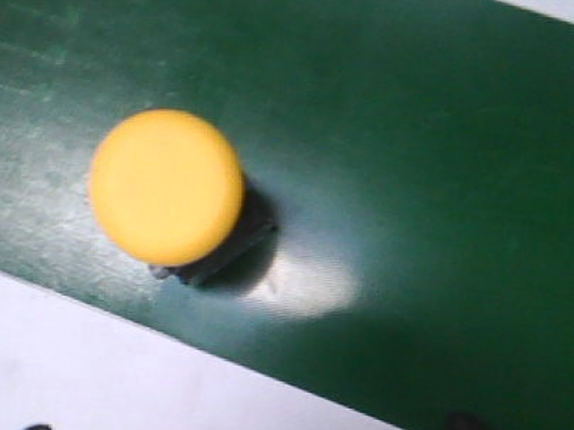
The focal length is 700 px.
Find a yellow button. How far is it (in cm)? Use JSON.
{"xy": [166, 187], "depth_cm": 17.5}
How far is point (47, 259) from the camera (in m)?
0.249
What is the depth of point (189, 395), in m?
0.310
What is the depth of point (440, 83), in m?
0.239
